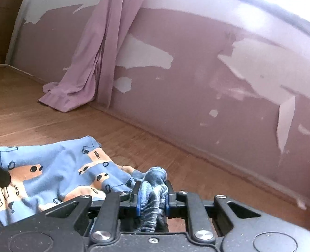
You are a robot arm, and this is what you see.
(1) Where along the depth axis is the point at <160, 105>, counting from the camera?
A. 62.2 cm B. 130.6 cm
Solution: A
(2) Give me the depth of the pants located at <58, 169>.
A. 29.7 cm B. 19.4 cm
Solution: B
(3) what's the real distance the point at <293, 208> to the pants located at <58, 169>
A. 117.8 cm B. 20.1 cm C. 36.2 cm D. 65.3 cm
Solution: D
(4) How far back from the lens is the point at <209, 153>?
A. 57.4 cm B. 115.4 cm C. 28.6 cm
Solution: A
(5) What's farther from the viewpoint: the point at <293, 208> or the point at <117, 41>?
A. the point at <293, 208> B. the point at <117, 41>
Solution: B
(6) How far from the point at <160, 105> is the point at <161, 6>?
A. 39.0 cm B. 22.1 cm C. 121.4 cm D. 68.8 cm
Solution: A
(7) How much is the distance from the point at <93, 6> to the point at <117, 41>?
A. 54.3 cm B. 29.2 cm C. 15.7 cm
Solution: B
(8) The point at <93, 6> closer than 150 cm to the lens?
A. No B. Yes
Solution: B
